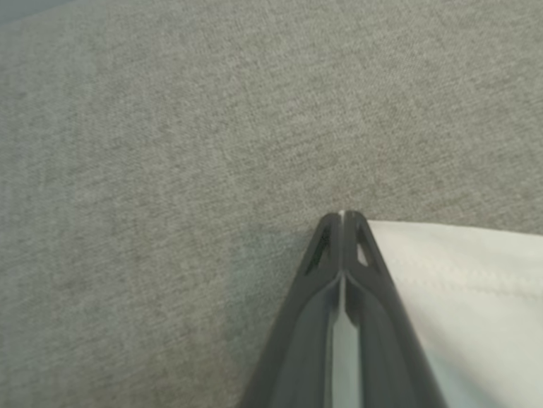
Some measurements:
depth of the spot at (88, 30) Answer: 0.134 m
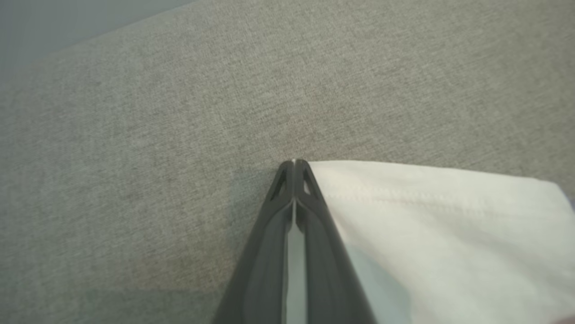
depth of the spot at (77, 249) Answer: 0.094 m
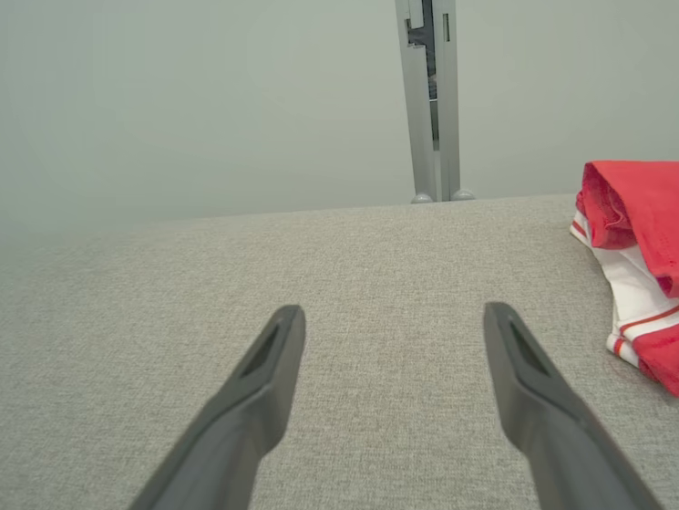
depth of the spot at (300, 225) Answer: 0.447 m
